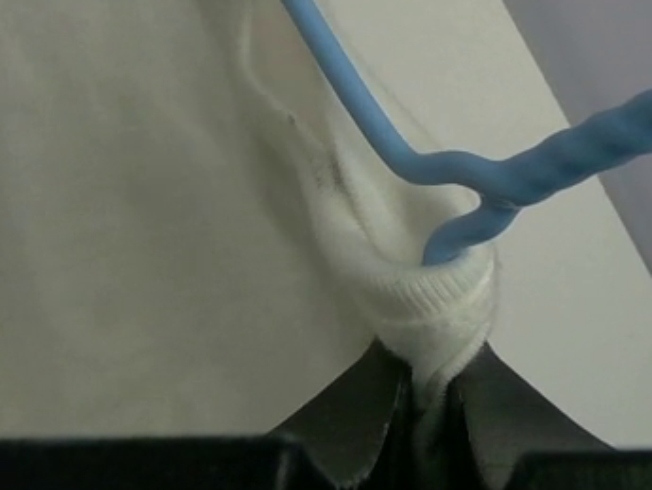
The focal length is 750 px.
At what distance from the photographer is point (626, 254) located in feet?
2.265

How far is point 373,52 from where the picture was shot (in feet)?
1.840

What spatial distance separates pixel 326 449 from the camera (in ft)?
0.247

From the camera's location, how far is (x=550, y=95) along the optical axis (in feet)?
2.181

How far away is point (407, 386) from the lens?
97 millimetres

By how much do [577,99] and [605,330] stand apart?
22.1 cm

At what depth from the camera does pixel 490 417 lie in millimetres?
82

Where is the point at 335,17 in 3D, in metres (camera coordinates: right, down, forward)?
(0.007, -0.168, 0.546)

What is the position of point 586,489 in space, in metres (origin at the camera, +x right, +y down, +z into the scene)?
(0.011, 0.011, 0.032)

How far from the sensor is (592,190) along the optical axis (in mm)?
677

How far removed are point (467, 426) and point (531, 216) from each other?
0.574 meters

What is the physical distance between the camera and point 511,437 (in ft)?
0.247

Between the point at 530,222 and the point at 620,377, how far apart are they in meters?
0.175

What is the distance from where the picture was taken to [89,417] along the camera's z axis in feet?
0.729

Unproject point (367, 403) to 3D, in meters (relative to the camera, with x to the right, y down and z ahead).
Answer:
(0.005, 0.019, 0.089)
